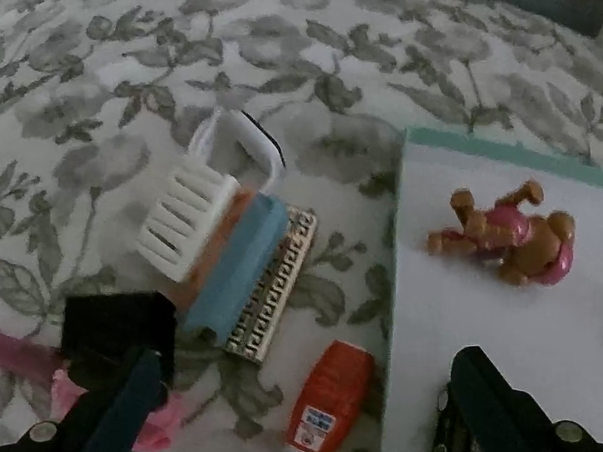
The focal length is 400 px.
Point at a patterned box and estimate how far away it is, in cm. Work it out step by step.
Position in the image: (273, 300)
Opposite edges: (242, 357), (304, 210)
Span in the image = sqrt((304 - 242)^2 + (357 - 210)^2) = 160 px
True span ≈ 7.8 cm
Depth = focal length * true span / span in the image = 400 * 7.8 / 160 = 19.5 cm
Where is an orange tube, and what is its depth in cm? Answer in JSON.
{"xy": [327, 402], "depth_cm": 15.7}
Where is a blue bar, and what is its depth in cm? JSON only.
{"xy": [237, 274], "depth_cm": 15.8}
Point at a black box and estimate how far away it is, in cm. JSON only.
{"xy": [115, 335], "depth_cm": 15.5}
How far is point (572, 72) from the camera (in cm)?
29.4
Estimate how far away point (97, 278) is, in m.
0.193
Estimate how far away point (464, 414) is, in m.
0.097
